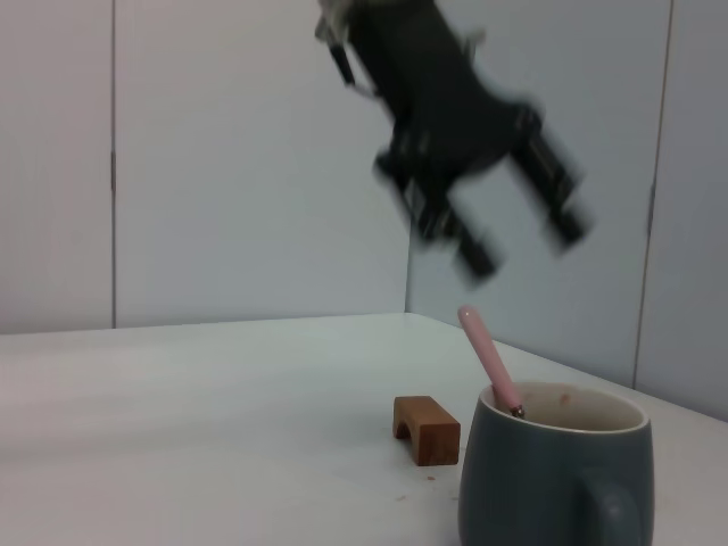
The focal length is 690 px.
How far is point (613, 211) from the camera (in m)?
0.699
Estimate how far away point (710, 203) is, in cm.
61.2
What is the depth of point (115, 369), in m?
0.649
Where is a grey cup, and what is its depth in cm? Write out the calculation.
Position in the image: (556, 476)
Edge pixels: (464, 464), (652, 464)
Apparent span = 652 − 464 = 188 px
True span ≈ 8.2 cm
Depth = focal length × true span ÷ apparent span = 690 × 8.2 ÷ 188 = 30.1 cm
